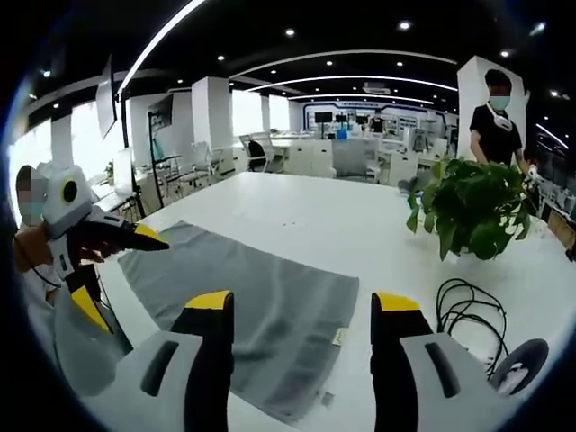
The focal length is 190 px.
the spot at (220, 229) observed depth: 63.4cm
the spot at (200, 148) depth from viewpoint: 323.0cm
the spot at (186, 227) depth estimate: 65.2cm
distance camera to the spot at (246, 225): 65.7cm
